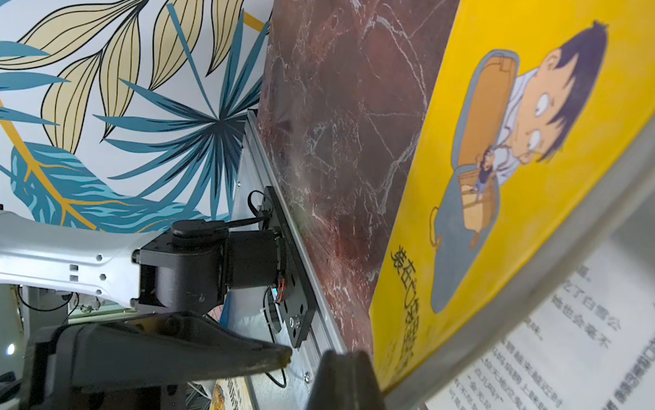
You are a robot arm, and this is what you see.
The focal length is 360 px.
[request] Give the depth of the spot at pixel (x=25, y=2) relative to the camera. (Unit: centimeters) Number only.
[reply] 46.7
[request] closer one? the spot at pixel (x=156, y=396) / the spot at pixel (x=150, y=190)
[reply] spot at pixel (x=156, y=396)
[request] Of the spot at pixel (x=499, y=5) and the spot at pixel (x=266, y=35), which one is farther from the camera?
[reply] spot at pixel (x=266, y=35)
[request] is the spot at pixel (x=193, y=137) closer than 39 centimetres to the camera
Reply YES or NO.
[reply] NO.
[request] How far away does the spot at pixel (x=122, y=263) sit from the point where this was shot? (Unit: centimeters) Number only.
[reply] 36.7
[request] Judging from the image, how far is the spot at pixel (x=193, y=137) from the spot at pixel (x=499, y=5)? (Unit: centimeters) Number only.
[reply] 60.4
